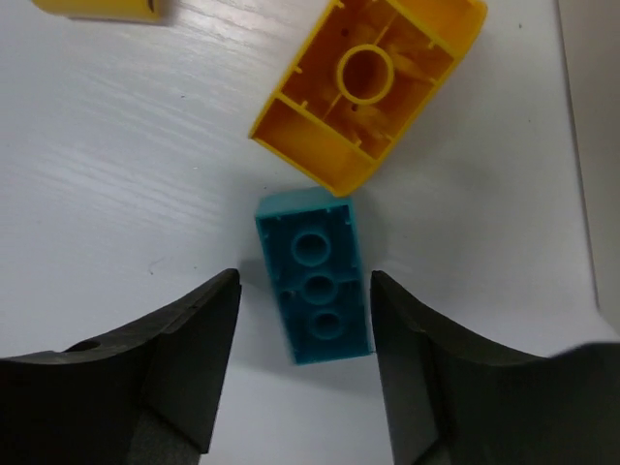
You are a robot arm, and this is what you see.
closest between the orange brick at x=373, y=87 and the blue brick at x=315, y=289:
the orange brick
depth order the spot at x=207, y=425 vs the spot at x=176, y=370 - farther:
the spot at x=207, y=425
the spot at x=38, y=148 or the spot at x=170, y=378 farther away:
the spot at x=38, y=148
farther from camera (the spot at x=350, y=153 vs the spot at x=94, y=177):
the spot at x=94, y=177
